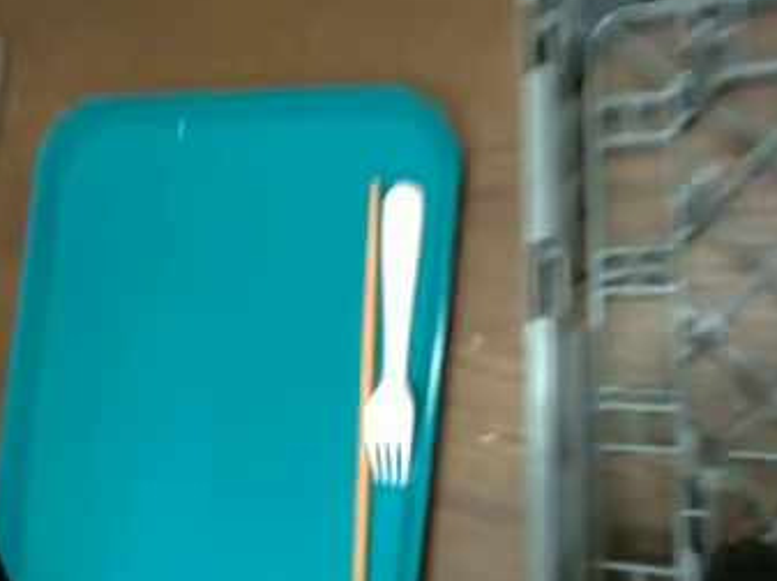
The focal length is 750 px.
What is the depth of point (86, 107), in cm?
49.8
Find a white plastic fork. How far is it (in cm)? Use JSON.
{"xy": [402, 210], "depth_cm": 39.8}
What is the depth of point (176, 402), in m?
0.461
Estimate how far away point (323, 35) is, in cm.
44.1
